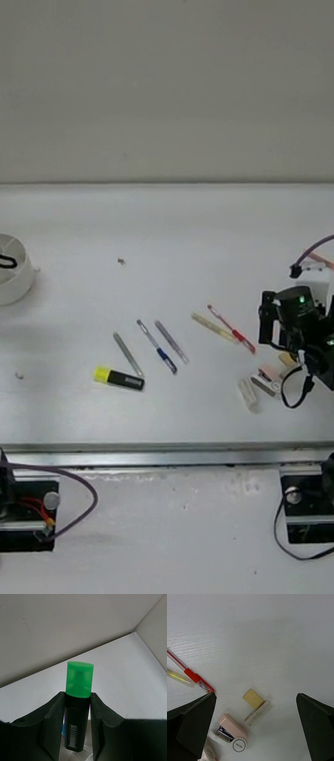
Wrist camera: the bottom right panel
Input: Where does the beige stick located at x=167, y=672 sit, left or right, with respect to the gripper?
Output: left
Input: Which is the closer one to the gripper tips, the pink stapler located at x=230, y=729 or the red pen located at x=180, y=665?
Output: the pink stapler
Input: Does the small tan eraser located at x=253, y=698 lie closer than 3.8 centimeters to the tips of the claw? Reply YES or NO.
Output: NO
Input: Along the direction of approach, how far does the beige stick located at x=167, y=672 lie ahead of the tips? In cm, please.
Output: 7.4 centimeters
